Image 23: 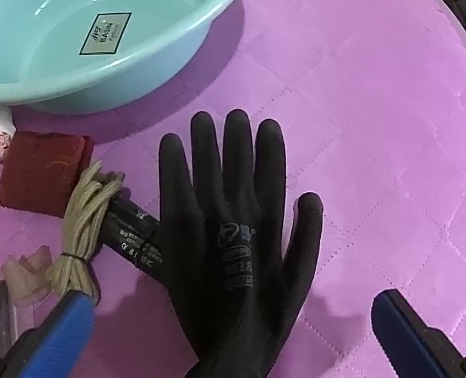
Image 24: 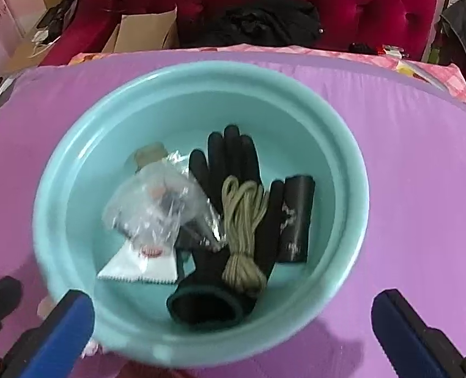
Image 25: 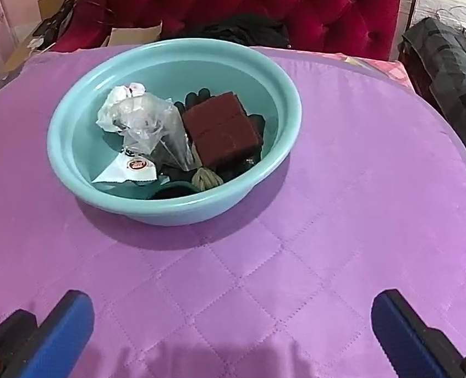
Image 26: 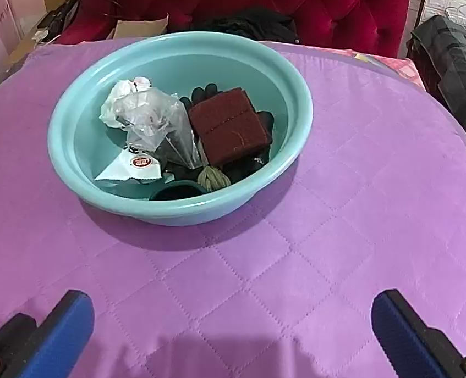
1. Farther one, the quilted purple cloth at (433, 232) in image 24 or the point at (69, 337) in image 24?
the quilted purple cloth at (433, 232) in image 24
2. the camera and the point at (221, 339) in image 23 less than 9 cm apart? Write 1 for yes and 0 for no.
0
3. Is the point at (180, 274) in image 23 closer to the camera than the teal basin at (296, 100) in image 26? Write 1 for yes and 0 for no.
1
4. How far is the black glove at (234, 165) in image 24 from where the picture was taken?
31.8 cm
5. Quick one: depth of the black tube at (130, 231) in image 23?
20.9 cm
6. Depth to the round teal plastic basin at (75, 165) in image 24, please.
29.1 cm
